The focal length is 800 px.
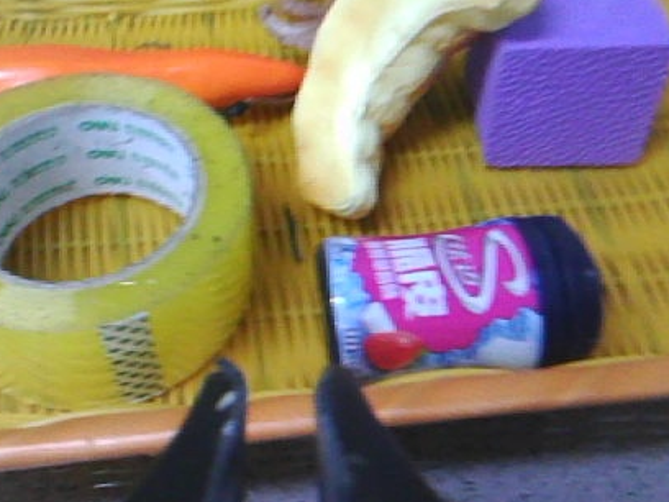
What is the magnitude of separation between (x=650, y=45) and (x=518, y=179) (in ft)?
0.230

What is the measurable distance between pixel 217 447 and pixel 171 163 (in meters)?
0.207

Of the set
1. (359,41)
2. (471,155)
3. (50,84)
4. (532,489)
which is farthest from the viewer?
(471,155)

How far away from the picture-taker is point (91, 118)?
0.927 feet

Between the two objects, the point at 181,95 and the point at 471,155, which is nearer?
the point at 181,95

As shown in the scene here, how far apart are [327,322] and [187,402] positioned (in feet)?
0.177

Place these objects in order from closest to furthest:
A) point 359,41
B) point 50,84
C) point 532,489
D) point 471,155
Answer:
point 532,489 < point 50,84 < point 359,41 < point 471,155

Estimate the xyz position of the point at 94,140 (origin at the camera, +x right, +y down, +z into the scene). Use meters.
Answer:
(-0.089, -0.041, 0.291)

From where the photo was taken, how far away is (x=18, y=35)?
37.1 cm

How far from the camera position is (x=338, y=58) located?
312mm

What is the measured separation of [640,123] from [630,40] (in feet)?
0.130

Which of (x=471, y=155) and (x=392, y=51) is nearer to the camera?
(x=392, y=51)

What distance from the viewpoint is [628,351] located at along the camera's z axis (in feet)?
0.927

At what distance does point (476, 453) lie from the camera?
268mm

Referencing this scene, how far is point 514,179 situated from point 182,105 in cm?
13.7

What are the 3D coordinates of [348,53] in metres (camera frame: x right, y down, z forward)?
(0.005, -0.077, 0.309)

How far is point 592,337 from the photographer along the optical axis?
0.812 feet

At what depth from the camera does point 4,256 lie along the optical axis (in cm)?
28.9

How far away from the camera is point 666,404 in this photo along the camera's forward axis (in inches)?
11.08

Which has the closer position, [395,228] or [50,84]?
[50,84]

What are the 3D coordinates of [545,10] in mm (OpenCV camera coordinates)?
(77, -88, 299)

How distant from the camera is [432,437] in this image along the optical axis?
27.1 centimetres

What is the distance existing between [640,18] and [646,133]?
4.6cm
